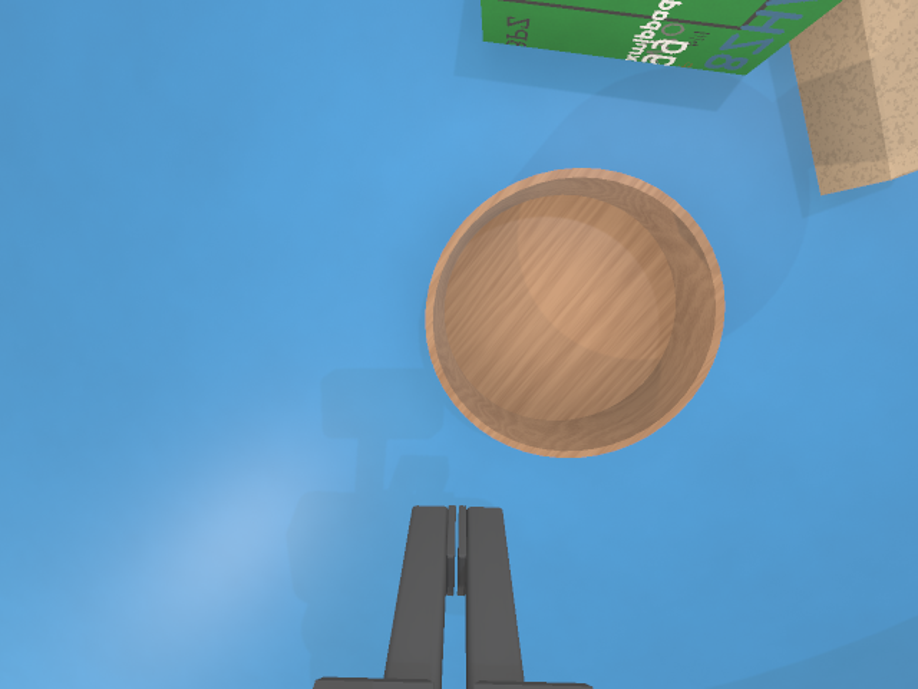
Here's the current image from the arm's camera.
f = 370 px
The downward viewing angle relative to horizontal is 77°.
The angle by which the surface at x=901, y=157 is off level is 0°.
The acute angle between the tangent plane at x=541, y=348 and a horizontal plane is 0°.
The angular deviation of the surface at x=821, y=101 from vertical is 0°.
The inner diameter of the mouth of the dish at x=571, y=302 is 4.6 in.
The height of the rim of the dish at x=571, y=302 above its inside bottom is 1.3 in.
